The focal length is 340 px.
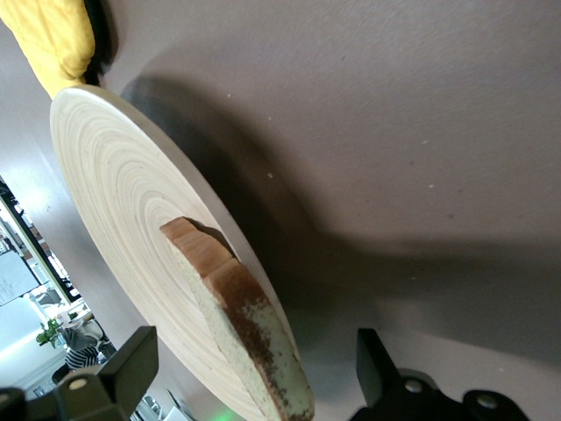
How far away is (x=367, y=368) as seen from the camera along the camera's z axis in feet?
0.419

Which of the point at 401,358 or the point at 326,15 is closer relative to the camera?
the point at 326,15

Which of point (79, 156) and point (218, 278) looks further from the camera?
point (79, 156)

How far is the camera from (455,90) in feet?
0.345

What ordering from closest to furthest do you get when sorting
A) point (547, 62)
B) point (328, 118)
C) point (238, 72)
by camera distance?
point (547, 62)
point (328, 118)
point (238, 72)

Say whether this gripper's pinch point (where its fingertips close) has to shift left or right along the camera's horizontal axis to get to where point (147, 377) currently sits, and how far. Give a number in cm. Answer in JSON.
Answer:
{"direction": "left", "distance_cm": 4.5}

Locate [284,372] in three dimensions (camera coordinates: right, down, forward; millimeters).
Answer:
(1, 67, 140)

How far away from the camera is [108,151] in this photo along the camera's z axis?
0.255 m

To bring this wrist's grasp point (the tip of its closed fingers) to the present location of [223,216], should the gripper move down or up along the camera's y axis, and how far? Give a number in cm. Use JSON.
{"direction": "up", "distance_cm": 5.8}

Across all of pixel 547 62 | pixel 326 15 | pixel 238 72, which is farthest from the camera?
pixel 238 72

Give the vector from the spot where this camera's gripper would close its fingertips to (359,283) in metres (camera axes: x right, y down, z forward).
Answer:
(0.051, -0.023, 0.011)

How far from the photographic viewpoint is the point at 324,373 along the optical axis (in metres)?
0.242

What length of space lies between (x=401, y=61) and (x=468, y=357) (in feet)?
0.420

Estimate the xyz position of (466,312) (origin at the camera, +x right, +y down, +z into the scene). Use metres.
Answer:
(0.076, 0.042, 0.139)

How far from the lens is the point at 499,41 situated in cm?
9.2

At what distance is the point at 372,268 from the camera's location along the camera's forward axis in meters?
0.164

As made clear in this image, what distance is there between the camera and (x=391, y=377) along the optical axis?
0.112 meters

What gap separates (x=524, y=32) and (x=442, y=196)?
55 millimetres

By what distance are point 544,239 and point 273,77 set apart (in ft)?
0.395

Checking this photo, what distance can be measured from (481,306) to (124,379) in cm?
13.7

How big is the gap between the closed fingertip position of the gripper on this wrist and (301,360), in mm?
109

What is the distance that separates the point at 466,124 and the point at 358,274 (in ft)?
0.300

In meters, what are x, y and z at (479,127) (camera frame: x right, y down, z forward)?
(0.062, -0.026, 0.105)

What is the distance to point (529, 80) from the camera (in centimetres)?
9.2

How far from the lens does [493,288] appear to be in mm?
127

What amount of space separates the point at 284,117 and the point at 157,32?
100mm

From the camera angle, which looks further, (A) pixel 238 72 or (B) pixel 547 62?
(A) pixel 238 72
